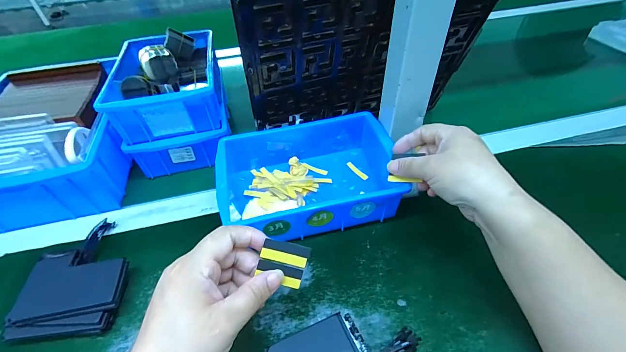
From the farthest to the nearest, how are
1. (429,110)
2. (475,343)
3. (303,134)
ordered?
(429,110)
(303,134)
(475,343)

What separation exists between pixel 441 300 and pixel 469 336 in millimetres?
36

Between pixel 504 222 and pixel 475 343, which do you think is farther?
pixel 475 343

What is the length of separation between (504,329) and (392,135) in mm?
218

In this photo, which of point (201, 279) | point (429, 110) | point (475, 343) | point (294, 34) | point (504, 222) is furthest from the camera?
point (429, 110)

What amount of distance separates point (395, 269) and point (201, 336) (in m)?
0.206

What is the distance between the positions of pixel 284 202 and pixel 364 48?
206mm

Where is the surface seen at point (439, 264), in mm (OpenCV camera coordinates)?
(134, 94, 322)

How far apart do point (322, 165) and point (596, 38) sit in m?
0.738

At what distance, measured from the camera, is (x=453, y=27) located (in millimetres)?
379

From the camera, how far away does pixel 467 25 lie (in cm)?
37.7

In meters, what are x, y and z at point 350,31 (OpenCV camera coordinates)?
(0.040, -0.156, 0.328)

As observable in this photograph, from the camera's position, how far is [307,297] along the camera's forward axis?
0.988 ft

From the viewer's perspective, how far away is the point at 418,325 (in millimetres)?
278

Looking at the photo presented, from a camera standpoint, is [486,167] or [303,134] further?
[303,134]

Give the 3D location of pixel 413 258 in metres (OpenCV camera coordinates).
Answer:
(0.108, 0.089, 0.327)

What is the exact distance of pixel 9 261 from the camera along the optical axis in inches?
13.27

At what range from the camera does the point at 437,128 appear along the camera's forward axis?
0.289 metres

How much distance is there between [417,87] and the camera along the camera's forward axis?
0.320m

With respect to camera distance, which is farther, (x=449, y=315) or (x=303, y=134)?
(x=303, y=134)

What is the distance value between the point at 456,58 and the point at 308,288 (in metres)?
0.361

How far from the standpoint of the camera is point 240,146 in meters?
0.381

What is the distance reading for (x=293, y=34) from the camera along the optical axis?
31.1 centimetres
